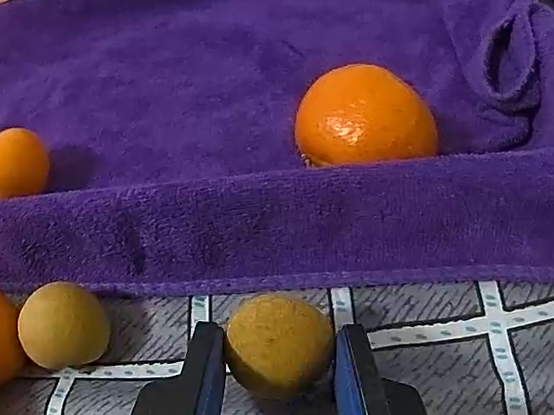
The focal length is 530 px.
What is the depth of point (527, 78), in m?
0.161
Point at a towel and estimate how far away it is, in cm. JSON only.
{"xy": [228, 103], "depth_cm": 22.0}
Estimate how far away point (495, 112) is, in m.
0.178
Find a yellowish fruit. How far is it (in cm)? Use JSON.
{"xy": [279, 347], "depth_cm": 11.0}
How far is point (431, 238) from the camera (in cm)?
13.6
